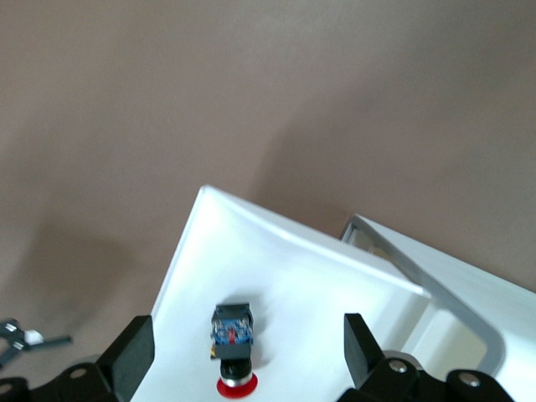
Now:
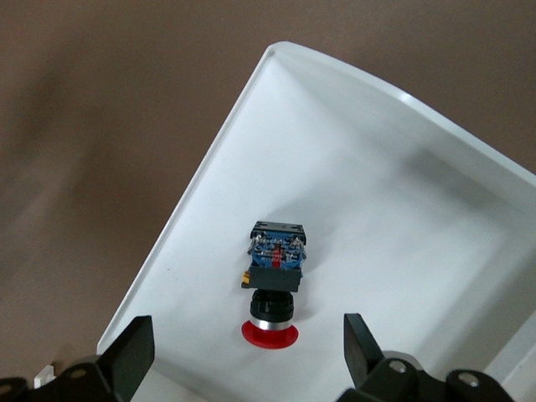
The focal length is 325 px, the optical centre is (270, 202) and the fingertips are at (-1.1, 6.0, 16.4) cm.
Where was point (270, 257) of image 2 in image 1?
[226, 336]
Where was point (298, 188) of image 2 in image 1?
[240, 278]
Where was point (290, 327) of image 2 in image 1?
[251, 377]
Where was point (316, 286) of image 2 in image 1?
[267, 342]
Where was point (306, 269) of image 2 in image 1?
[257, 332]
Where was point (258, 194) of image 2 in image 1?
[212, 287]
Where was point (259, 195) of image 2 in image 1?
[213, 288]
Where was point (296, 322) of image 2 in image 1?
[257, 369]
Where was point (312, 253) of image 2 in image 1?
[259, 321]
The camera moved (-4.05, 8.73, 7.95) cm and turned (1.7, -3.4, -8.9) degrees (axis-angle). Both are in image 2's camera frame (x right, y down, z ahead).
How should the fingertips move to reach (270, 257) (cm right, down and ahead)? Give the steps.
In image 1: (226, 336)
Lens distortion: small
Corrected for the turn = (226, 336) rotated by (-1.7, 3.4, 8.9) degrees = (224, 339)
Parallax in y = 339 − 257 = 82 px
Pixels from centre = 339 − 202 = 137 px
Depth = (focal length × move down − pixels from centre × move ahead) / parallax = (325 × 8.73 − 137 × 7.95) / 82 = (2837.25 − 1089.15) / 82 = 1748.1 / 82 = 21.3 cm
Right of the camera = (x − centre x) × depth / focal length = (270 − 270) × 21.3 / 325 = 0.0 cm
Down from the camera = (y − centre y) × depth / focal length = (257 − 202) × 21.3 / 325 = 3.6 cm
From the fingertips = (right, down, depth) − fingertips = (0.0, 3.6, 21.3) − (-1.1, 6.0, 16.4) = (1.1, -2.4, 4.9) cm
Between the fingers? no
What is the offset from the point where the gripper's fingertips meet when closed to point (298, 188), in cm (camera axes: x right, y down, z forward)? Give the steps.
In image 1: (240, 278)
Lens distortion: small
Corrected for the turn = (240, 278) rotated by (-1.7, 3.4, 8.9) degrees = (247, 284)
Parallax in y = 284 − 188 = 96 px
Pixels from centre = 284 − 202 = 82 px
Depth = (focal length × move down − pixels from centre × move ahead) / parallax = (325 × 8.73 − 82 × 7.95) / 96 = (2837.25 − 651.9) / 96 = 2185.35 / 96 = 22.8 cm
Right of the camera = (x − centre x) × depth / focal length = (298 − 270) × 22.8 / 325 = 2.0 cm
Down from the camera = (y − centre y) × depth / focal length = (188 − 202) × 22.8 / 325 = -1.0 cm
From the fingertips = (right, down, depth) − fingertips = (2.0, -1.0, 22.8) − (-1.1, 6.0, 16.4) = (3.1, -7.0, 6.4) cm
Between the fingers? no
